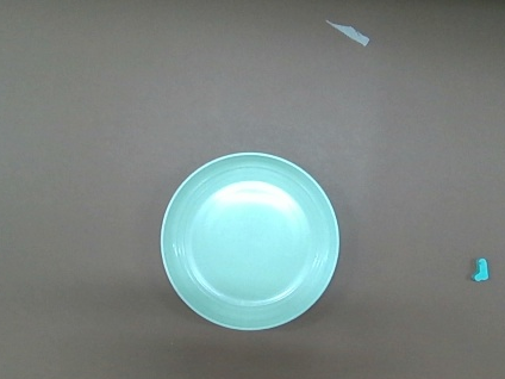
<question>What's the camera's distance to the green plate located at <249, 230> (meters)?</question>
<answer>Approximately 0.529 m.</answer>
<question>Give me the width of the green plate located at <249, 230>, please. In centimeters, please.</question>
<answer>Approximately 19.7 cm.</answer>
